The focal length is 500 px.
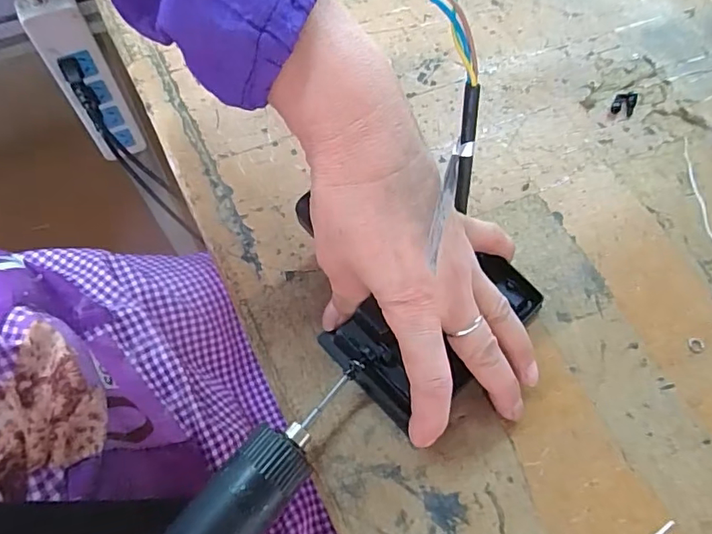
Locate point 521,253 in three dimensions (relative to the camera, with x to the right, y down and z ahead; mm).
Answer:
(103, -9, 313)

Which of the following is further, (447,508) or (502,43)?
(502,43)

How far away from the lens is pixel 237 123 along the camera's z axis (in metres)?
0.34

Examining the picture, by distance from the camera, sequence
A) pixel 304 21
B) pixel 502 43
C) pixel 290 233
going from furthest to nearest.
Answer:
pixel 502 43, pixel 290 233, pixel 304 21

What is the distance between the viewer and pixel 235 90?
0.20 metres

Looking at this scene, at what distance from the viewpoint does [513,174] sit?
34.1 cm

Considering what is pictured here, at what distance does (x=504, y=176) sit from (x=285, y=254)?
0.16 metres

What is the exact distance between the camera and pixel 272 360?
277 mm

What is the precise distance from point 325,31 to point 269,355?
6.60 inches

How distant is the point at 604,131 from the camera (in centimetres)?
36.1

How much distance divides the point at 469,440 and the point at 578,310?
104 millimetres

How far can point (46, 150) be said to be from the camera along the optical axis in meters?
1.45

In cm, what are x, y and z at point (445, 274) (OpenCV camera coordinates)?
(3.9, 0.3, 22.3)

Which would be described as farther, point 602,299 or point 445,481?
point 602,299

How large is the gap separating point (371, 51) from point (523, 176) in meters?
0.17

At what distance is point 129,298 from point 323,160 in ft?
1.17

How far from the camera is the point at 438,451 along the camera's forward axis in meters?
0.26

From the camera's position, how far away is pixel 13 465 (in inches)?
11.01

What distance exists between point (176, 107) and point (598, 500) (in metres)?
0.35

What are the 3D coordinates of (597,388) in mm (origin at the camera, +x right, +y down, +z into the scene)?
(135, 68, 280)

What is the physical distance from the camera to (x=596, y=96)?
0.37 meters

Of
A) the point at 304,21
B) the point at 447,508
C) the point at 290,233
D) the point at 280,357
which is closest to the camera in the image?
the point at 304,21
